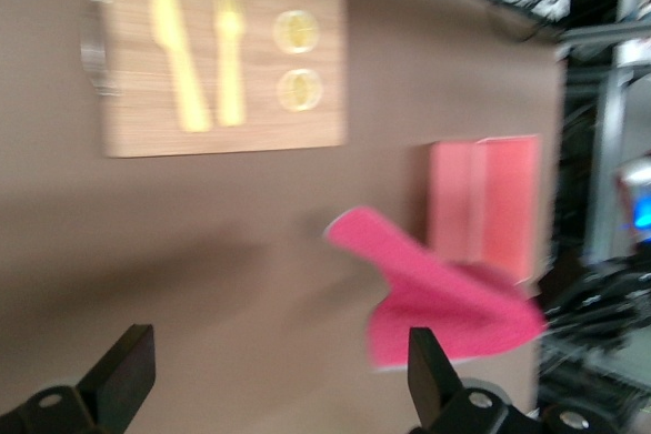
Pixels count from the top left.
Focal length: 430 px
How far forward along the gripper's axis does the cloth at column 429, row 295 sit relative to the gripper's fingertips? 11.5 inches
State the lateral offset of the cloth at column 429, row 295 with respect to the gripper tips. 5.5 inches to the right
